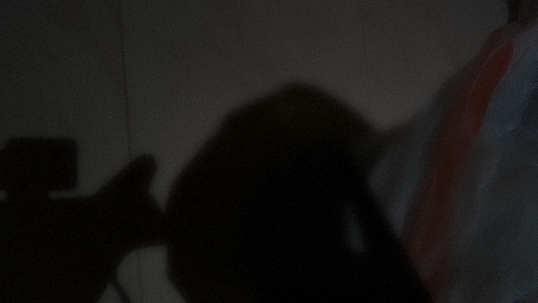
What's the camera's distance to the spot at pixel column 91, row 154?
33.7 cm.
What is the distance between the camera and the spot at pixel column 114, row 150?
34.5 cm.
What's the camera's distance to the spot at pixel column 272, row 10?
42.6 cm.
